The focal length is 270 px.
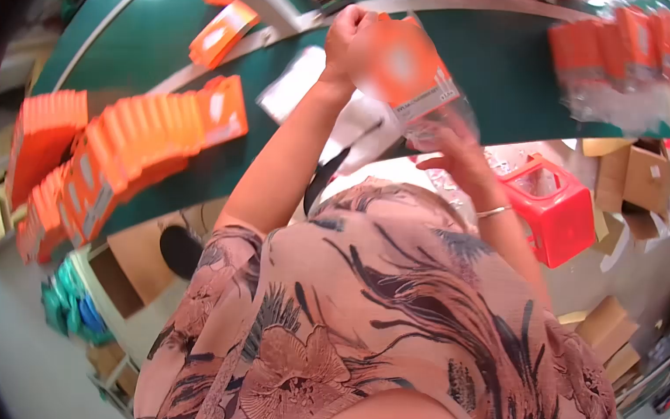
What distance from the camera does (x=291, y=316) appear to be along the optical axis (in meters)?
0.159

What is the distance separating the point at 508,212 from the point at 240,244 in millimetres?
359

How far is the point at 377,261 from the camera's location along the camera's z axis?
214mm

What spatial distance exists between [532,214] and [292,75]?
0.989 metres

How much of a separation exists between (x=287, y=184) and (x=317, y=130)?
0.072 meters

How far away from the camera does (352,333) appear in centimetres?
16.6

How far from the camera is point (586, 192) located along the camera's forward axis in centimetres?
74.5

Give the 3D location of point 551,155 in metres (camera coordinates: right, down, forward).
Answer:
(1.273, -0.361, 1.204)

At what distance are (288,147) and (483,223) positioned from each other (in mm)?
296

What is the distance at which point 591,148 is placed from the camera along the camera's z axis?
1072 mm

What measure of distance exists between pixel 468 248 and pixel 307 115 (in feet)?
0.716

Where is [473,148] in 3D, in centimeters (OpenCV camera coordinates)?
(19.3, -8.9, 33.7)

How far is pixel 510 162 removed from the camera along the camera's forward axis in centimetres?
126.3

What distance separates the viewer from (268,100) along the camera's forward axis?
19.79 inches

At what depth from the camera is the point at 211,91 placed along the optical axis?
49.3 cm

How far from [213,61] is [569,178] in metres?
1.540

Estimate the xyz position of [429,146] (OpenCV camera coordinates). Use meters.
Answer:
(0.131, -0.091, 0.359)

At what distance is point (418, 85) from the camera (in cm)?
30.2
